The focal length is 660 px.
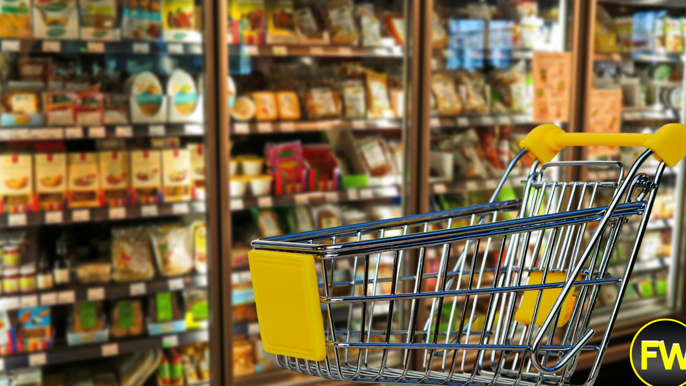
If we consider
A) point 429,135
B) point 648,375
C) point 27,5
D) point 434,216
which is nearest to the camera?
point 434,216

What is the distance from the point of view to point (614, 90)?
331 cm

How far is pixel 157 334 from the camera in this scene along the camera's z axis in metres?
2.59

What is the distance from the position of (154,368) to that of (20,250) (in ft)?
2.23

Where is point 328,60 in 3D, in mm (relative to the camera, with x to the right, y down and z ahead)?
(-65, -588, 2930)

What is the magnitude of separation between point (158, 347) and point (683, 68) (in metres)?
3.09

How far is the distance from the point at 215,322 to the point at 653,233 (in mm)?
2610

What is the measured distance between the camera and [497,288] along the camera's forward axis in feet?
2.93

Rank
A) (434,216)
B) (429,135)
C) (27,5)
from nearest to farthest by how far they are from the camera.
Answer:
1. (434,216)
2. (27,5)
3. (429,135)

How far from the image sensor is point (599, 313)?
137 inches

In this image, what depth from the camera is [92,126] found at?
236cm

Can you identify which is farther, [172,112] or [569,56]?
[569,56]

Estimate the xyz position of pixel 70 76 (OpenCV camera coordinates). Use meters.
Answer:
(-1.00, -0.43, 2.42)

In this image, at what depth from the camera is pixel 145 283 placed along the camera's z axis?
252 cm

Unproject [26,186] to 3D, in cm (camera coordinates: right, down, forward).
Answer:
(-114, -2, 237)

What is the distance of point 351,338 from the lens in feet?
6.99

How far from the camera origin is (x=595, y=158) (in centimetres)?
349

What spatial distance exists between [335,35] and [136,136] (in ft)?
3.04

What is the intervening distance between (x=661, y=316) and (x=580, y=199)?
2926 mm

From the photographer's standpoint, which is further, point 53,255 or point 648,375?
point 53,255

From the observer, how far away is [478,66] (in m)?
3.16

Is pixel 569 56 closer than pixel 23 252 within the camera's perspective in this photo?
No

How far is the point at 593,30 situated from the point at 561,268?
2.36 m
